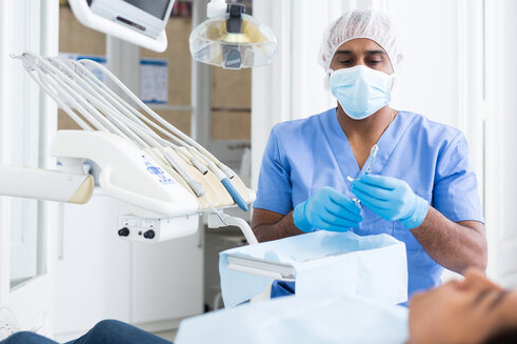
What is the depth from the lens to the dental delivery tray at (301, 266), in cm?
109.1
